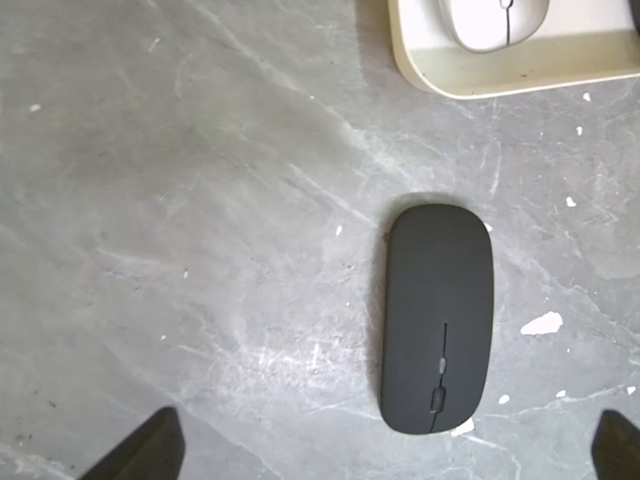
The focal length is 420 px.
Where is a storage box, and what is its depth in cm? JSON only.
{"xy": [622, 67], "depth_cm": 23.3}
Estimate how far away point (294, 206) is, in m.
0.20
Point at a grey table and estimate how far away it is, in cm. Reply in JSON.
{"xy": [37, 155], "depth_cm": 17.8}
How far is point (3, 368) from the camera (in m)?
0.18
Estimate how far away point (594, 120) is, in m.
0.23
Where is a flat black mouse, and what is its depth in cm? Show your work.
Location: (436, 319)
Edge pixels: (432, 433), (443, 203)
Span in the image = √((443 - 432)² + (433 - 203)²) = 230 px
Real span ≈ 10.9 cm
Depth = focal length · real span / span in the image = 420 · 10.9 / 230 = 19.9 cm
